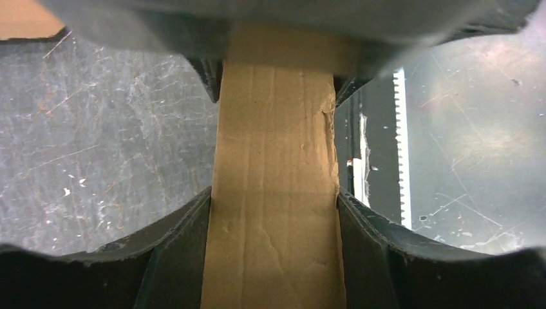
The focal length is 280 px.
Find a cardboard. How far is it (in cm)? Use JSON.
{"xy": [273, 260], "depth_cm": 12.0}
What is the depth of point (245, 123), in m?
0.140
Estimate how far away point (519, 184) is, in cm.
39.3
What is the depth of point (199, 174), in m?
0.393
